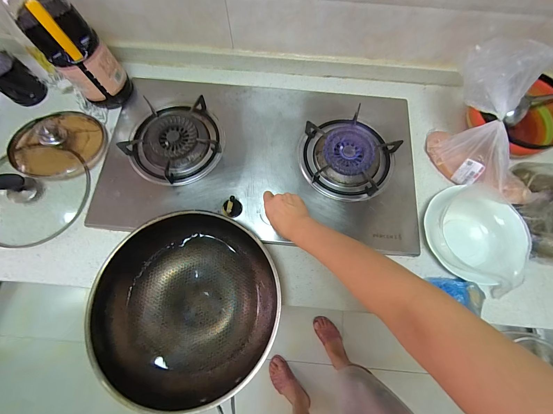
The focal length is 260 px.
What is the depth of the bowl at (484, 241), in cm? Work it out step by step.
Opposite edges: (424, 234), (530, 234)
True size ≈ 21.4 cm
Size in pixels = 530 - 424 = 106 px
Distance from the camera = focal length × true size / size in pixels = 260 × 21.4 / 106 = 52.5 cm
